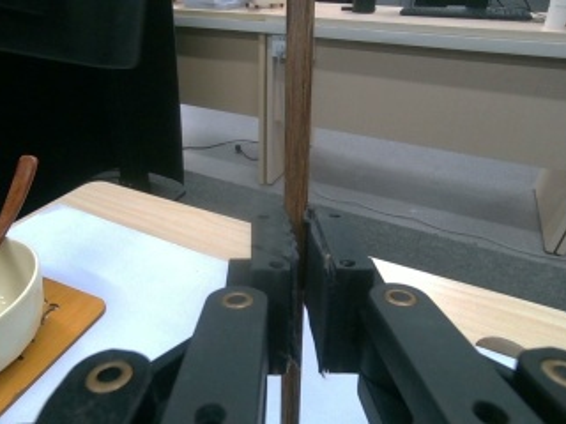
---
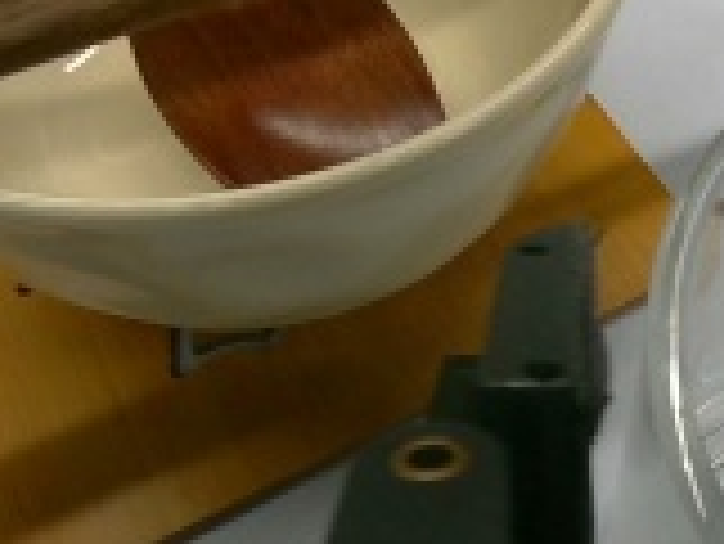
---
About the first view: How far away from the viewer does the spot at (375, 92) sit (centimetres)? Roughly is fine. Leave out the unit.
146
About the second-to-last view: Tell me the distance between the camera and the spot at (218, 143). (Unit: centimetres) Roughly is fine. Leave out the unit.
230
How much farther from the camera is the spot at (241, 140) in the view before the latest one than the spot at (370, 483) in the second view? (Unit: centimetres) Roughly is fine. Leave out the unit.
226
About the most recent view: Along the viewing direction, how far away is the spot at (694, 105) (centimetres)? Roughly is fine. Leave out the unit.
20
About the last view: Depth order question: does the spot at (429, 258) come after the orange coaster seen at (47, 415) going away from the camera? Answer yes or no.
No
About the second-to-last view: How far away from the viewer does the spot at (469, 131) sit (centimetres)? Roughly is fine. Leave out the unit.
141
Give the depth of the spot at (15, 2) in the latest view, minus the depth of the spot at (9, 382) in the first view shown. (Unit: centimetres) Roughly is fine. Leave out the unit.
-14
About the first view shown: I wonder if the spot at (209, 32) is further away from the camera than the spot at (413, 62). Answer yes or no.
Yes
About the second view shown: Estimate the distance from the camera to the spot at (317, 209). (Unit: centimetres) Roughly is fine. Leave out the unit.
11
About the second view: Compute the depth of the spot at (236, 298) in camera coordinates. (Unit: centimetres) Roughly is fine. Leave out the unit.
13
